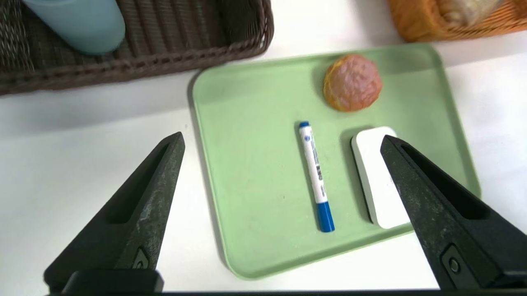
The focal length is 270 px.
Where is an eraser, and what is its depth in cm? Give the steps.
Location: (387, 210)
Edge pixels: (372, 128), (387, 228)
Span in the image = √((387 - 372)² + (228 - 128)²) = 101 px
Actual span ≈ 13.1 cm
Depth = focal length · actual span / span in the image = 270 · 13.1 / 101 = 35.0 cm
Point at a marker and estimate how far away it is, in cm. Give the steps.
Location: (306, 132)
Edge pixels: (303, 122), (328, 232)
Span in the image = √((328 - 303)² + (232 - 122)²) = 113 px
Actual span ≈ 14.4 cm
Depth = focal length · actual span / span in the image = 270 · 14.4 / 113 = 34.4 cm
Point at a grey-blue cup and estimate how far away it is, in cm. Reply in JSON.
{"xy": [87, 21], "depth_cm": 24.9}
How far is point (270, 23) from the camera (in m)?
0.270
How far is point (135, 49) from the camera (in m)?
0.332
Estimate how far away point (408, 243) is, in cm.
36.6
